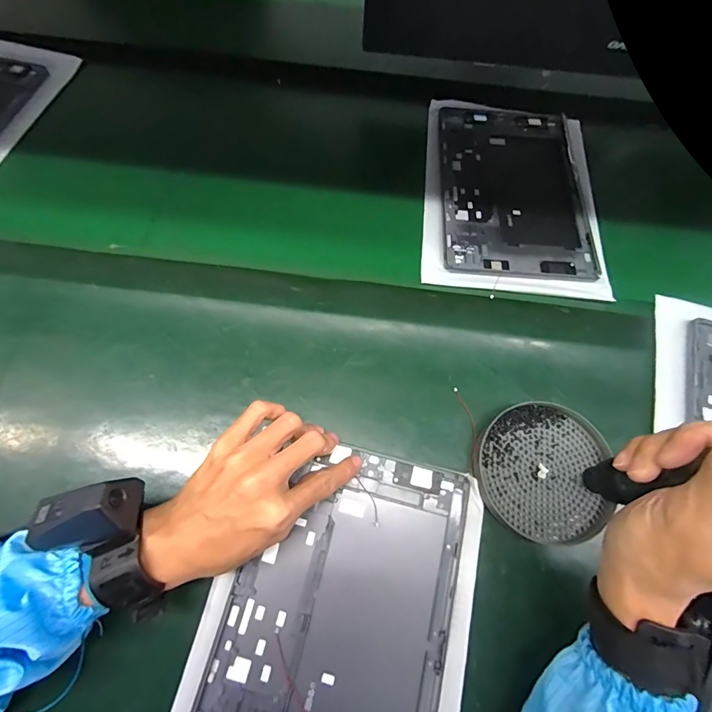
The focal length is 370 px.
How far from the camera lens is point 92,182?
0.439 metres

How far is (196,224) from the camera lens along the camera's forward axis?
411 millimetres

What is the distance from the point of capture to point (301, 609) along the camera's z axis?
0.939 feet

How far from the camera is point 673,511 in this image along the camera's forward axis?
179 millimetres

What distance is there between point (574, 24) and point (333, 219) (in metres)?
0.343

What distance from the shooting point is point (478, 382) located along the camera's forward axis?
1.157 ft

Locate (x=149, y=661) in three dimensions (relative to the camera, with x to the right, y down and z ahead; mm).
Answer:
(-152, 225, 275)

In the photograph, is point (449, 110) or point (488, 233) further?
point (449, 110)

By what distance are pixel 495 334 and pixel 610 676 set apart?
25.6 cm

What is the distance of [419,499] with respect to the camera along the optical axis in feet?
1.025

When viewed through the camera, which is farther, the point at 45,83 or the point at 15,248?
the point at 45,83

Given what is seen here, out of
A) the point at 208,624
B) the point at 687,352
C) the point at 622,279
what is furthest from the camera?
the point at 622,279

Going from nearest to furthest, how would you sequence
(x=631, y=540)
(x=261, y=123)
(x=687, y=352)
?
1. (x=631, y=540)
2. (x=687, y=352)
3. (x=261, y=123)

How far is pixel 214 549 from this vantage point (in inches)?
9.63

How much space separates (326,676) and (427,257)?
0.376 m

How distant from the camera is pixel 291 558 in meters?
0.299

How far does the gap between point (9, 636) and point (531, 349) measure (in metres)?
0.427

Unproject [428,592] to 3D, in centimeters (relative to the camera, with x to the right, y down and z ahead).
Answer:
(5.7, 18.5, 29.1)

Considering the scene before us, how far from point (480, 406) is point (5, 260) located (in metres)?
0.498

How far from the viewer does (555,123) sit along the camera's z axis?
48.6cm

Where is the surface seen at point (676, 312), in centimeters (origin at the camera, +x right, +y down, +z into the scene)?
(31.9, -4.3, 37.1)

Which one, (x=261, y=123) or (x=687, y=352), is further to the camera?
(x=261, y=123)

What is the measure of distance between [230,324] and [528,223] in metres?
0.347
